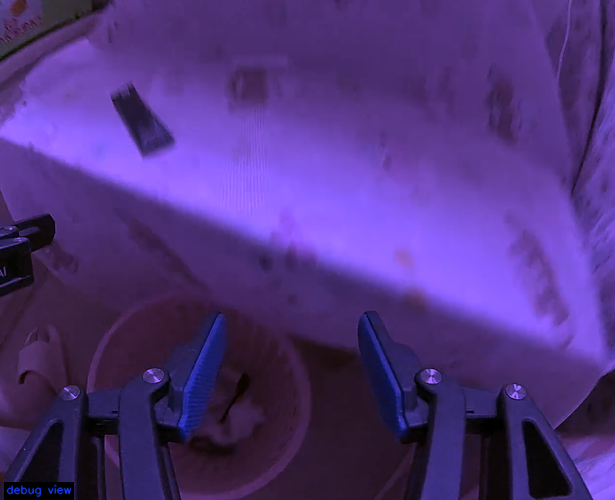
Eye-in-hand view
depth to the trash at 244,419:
43.0 centimeters.
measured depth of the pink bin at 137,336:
31.7 centimeters.
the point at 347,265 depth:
13.4 centimeters.
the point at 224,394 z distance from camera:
45.3 centimeters.
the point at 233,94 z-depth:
21.0 centimeters.
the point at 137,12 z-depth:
21.9 centimeters.
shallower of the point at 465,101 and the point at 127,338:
The point at 465,101.
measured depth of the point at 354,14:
21.4 centimeters.
